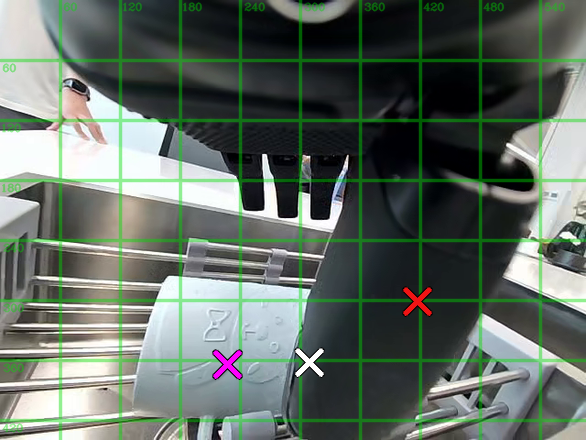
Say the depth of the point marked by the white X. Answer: about 72 millimetres
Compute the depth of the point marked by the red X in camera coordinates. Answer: about 55 millimetres
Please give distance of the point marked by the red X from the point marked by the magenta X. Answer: about 103 millimetres
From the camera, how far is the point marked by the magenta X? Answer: about 126 millimetres
